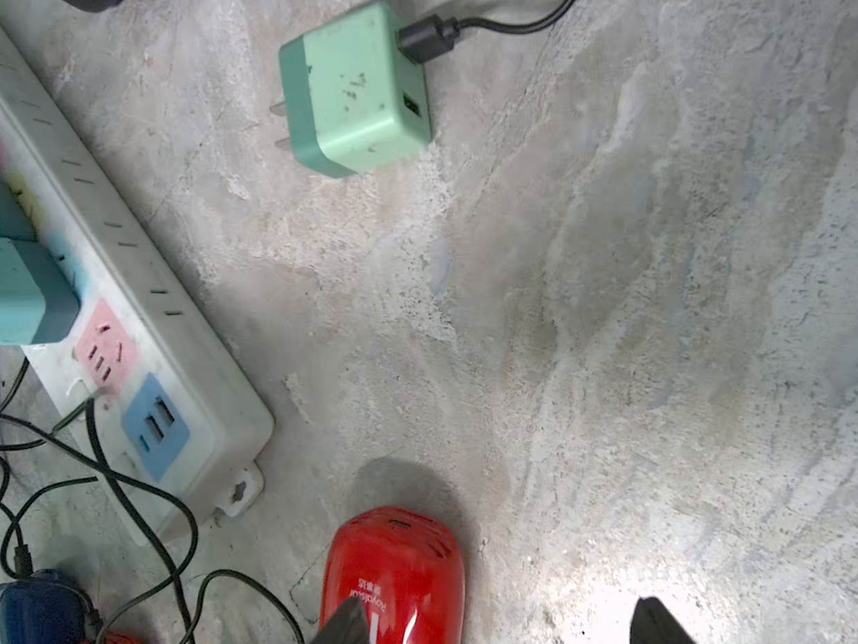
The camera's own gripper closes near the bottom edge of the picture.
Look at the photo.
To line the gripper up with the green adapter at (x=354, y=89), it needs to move 4.9 centimetres to the left.
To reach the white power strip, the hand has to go left.
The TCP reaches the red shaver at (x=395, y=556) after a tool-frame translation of 3.5 centimetres to the left, 4.2 centimetres down and 5.4 centimetres forward.
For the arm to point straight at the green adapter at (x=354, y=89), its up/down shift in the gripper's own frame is 9.5 centimetres up.
